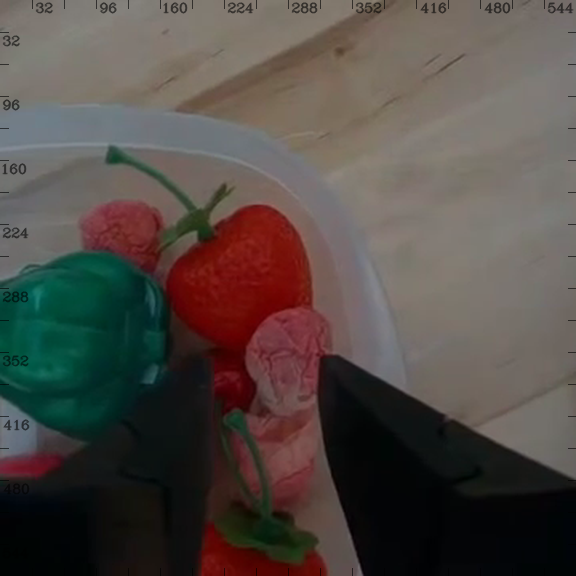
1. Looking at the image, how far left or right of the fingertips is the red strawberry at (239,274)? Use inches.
0.2 to the left
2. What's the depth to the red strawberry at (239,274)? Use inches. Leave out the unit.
4.9
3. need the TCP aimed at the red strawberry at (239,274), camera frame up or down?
up
